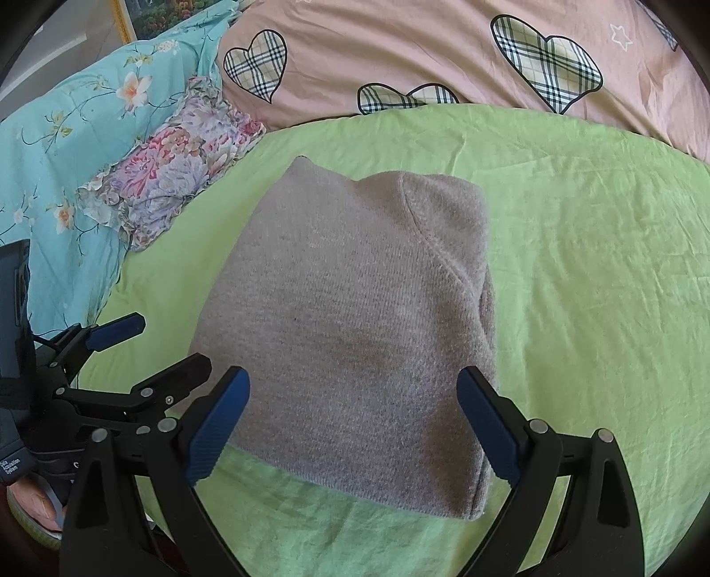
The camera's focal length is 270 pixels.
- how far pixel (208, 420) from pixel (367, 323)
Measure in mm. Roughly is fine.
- 108 mm
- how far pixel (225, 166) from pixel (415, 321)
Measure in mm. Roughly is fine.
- 631 mm
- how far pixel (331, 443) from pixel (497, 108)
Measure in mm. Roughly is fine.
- 531 mm
